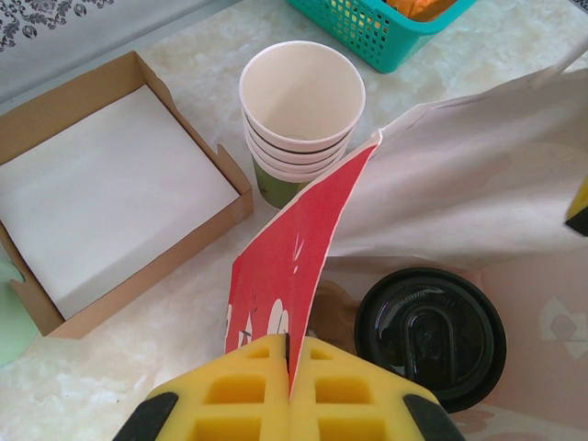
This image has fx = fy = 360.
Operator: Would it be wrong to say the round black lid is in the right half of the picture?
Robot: no
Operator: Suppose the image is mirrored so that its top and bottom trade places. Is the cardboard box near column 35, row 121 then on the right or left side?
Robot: left
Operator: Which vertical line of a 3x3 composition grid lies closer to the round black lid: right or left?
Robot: right
